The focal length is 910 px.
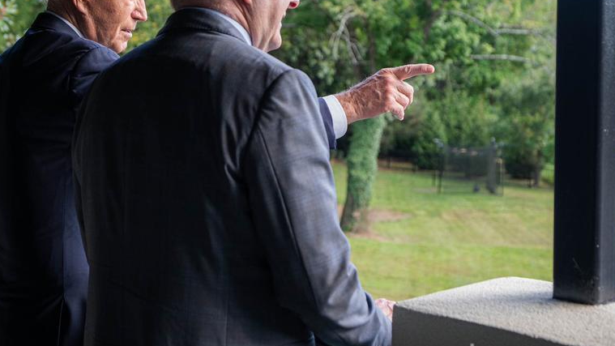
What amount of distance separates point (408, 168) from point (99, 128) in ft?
73.4

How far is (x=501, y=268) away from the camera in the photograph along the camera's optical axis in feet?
61.5

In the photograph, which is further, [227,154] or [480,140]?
[480,140]

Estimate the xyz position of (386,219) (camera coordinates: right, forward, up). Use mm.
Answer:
(1789, 20808, -1061)

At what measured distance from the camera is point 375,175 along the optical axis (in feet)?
65.5

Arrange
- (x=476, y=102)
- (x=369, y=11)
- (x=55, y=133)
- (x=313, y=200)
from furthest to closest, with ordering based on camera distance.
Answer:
(x=476, y=102), (x=369, y=11), (x=55, y=133), (x=313, y=200)

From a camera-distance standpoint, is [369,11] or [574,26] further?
[369,11]

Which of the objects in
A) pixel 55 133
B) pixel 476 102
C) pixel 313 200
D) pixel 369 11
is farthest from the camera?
pixel 476 102

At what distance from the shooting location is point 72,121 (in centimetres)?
157

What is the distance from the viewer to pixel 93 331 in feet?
4.37

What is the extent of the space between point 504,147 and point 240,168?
21.5 m

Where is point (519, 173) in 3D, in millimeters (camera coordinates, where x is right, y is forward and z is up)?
(5146, 22535, 9)

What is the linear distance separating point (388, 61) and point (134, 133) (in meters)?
16.2

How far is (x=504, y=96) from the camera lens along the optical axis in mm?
20827

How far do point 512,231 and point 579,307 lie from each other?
20.2m

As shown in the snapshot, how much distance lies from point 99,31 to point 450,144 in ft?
69.0

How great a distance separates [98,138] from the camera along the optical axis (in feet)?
4.20

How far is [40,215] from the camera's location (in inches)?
62.2

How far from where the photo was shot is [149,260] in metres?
1.23

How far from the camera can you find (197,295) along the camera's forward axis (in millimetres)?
1205

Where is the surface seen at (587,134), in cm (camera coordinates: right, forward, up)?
(36, 120, 5)

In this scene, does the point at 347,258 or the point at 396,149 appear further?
the point at 396,149

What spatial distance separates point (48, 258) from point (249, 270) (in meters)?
0.54
